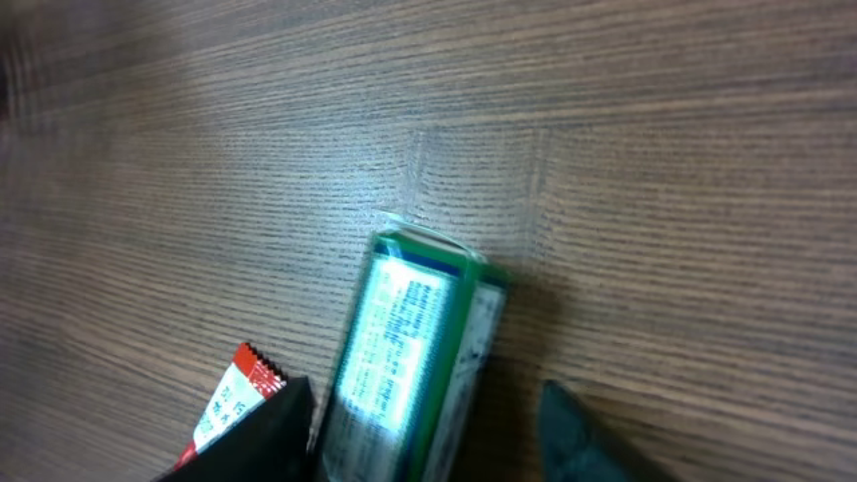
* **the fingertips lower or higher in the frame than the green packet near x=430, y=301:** lower
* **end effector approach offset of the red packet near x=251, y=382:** 3.4 cm
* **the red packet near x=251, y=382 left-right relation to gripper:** left
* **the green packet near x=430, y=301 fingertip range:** 2.6 cm
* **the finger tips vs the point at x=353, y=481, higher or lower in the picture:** higher
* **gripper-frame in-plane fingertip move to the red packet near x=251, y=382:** 5.5 cm left, 2.7 cm down
